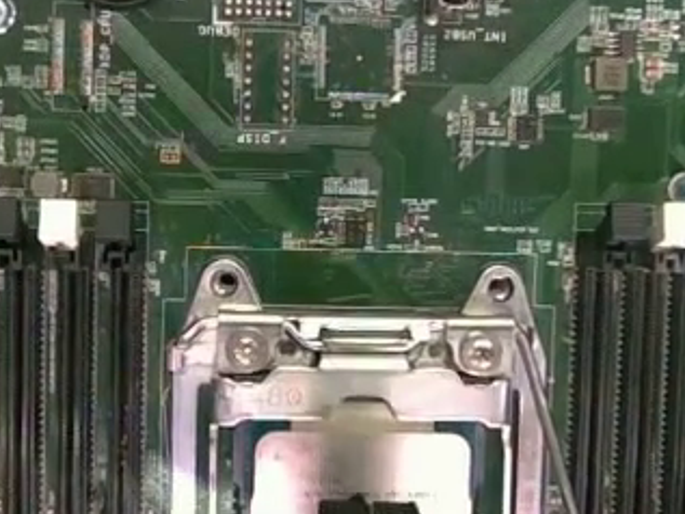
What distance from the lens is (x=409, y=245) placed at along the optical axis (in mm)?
178

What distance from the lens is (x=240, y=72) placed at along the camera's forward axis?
0.172 m

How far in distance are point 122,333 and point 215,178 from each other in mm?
37

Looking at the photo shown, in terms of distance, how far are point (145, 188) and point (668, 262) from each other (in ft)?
0.350

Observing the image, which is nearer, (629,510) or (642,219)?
(642,219)

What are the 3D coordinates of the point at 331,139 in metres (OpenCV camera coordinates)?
(-0.002, -0.024, 0.174)

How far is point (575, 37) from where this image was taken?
0.176 meters

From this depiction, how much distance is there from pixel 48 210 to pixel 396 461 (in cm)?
8.3

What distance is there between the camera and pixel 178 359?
173 mm

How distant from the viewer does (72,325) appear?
0.171 m

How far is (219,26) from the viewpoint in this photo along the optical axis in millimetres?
171

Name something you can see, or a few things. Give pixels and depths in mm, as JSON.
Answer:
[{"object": "cpu", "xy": [303, 487], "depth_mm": 172}]

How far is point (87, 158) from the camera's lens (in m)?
0.171

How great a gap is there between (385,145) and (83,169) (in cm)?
6.2

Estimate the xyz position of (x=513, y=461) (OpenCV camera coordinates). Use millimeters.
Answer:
(35, 42, 180)

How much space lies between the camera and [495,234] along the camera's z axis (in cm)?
17.9
